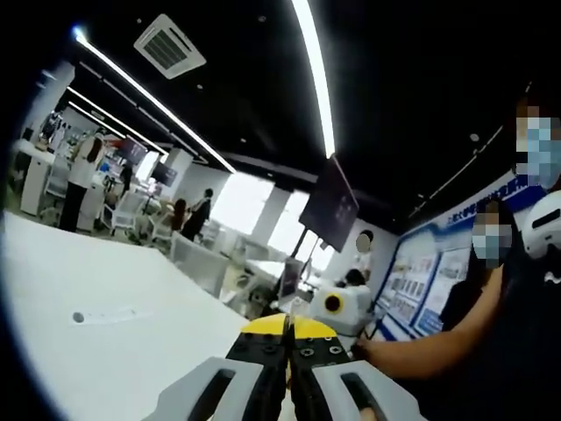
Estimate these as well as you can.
z offset the spot at pixel [335, 274] from the spot at pixel [276, 91] - 2.3 m.
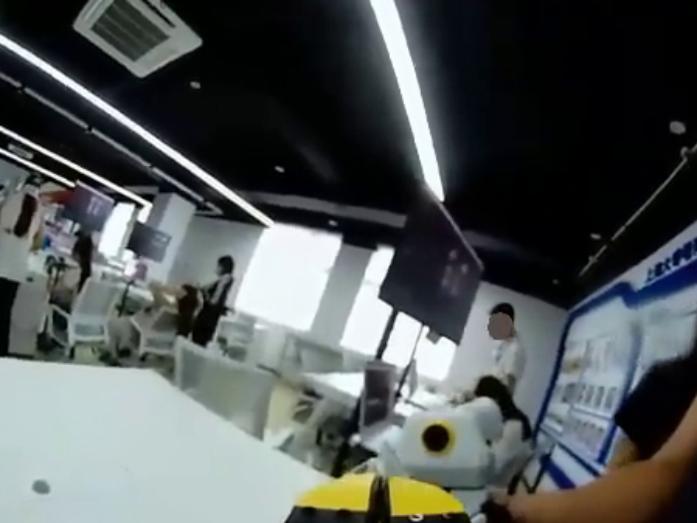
z offset the spot at pixel [239, 182] from the spot at pixel [618, 354] - 2.9 m.
